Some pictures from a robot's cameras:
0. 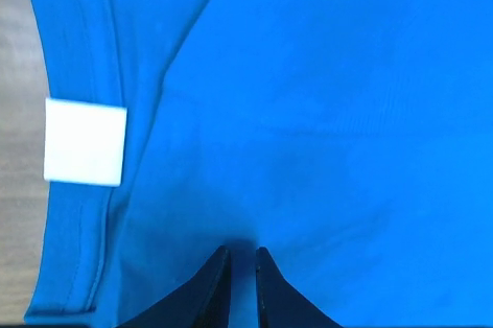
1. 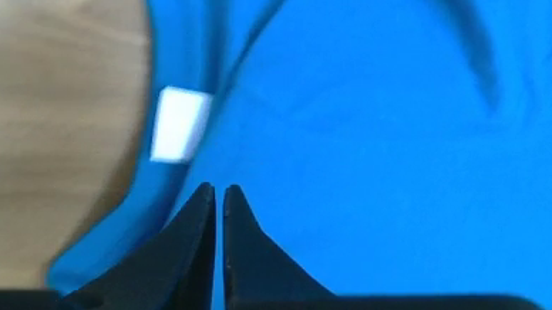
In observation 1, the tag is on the left.
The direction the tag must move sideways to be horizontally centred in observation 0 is right.
